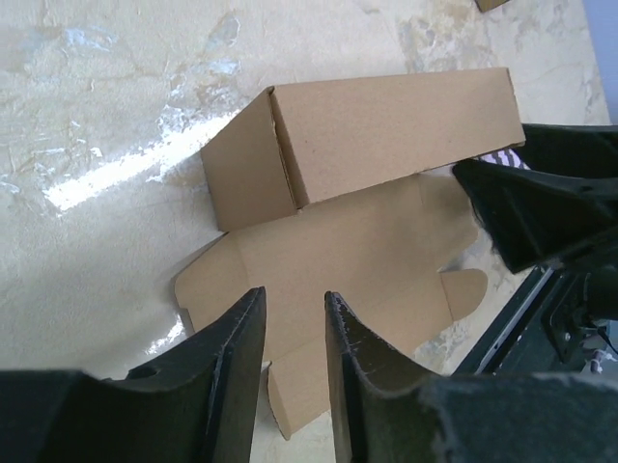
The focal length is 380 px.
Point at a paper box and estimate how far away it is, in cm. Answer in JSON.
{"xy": [374, 245], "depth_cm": 29.3}
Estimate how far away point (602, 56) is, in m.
0.544
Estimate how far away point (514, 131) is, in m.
0.234
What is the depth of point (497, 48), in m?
0.395
